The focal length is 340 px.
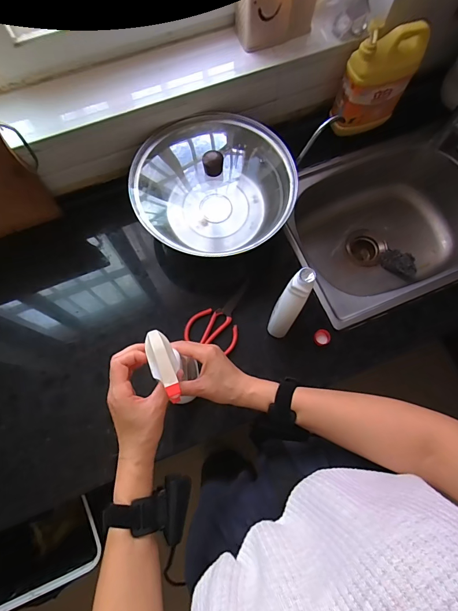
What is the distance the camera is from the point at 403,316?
2.331 ft

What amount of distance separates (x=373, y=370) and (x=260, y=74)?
650mm

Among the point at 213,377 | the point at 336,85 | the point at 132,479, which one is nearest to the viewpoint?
the point at 132,479

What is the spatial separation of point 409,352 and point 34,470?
0.765 metres

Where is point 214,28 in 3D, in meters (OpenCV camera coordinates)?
(-0.029, -0.549, 0.670)

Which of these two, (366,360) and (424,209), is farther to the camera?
(424,209)

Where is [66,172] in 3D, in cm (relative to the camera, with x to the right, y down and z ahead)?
(-33.5, -27.4, 69.5)

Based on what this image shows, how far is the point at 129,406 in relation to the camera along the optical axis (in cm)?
38.5

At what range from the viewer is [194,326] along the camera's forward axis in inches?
26.98

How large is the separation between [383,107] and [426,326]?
1.614ft

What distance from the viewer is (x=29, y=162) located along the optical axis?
627 mm

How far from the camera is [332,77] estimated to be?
73.7cm

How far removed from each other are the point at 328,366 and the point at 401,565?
0.482 metres

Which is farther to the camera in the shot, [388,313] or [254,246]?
[388,313]

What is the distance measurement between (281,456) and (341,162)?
676mm

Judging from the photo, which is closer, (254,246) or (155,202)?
(254,246)

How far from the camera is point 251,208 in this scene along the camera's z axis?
743 millimetres

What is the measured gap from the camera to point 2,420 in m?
0.651

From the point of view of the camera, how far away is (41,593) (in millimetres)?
641

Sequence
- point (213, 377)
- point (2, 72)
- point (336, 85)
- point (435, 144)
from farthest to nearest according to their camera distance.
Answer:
point (435, 144)
point (336, 85)
point (2, 72)
point (213, 377)

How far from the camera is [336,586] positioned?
0.694ft

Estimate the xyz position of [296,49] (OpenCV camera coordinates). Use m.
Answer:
(0.139, -0.530, 0.700)

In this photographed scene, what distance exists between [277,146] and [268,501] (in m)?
0.623
